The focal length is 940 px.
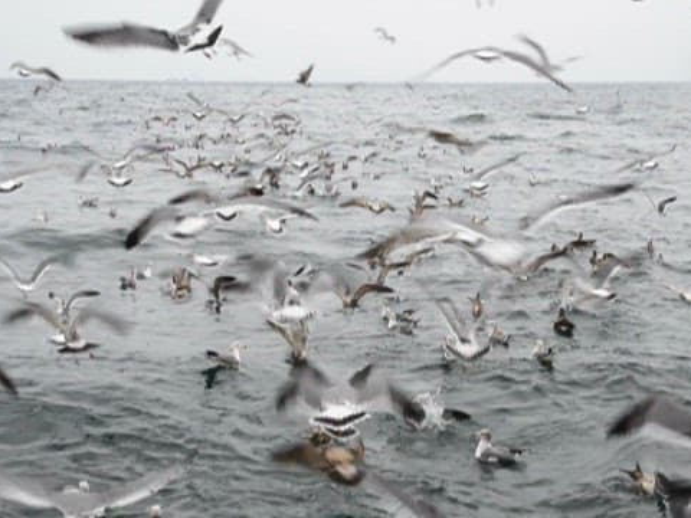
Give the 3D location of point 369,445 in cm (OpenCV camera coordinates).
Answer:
(26, 202, 1017)

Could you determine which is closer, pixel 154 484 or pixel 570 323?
pixel 154 484

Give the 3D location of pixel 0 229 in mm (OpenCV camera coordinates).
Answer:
(-8713, -746, 23755)

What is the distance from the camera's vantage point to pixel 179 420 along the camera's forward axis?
10.9 metres

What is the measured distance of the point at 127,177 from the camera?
1264 inches

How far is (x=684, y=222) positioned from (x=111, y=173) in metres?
19.2

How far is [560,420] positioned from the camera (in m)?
11.1

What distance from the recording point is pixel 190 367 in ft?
42.5

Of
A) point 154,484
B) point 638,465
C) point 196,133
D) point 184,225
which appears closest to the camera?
point 154,484

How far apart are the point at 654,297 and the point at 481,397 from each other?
6421 mm

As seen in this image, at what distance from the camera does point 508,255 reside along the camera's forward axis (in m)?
11.1

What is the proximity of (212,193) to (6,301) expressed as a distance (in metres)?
5.69

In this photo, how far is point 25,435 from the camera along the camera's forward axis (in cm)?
1045

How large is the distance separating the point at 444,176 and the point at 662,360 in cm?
2174

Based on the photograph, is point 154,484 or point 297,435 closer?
point 154,484

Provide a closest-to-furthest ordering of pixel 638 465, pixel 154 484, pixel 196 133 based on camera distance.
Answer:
1. pixel 154 484
2. pixel 638 465
3. pixel 196 133

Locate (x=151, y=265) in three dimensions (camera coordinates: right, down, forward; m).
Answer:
(-4.03, 0.13, 19.55)

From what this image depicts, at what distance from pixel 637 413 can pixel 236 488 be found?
3.87 metres

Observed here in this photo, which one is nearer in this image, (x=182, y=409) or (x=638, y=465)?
(x=638, y=465)

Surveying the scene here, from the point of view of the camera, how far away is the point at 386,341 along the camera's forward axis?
1415 centimetres

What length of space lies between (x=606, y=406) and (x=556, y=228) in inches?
505

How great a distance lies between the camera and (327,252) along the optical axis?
68.5 ft

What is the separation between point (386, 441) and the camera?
1031cm
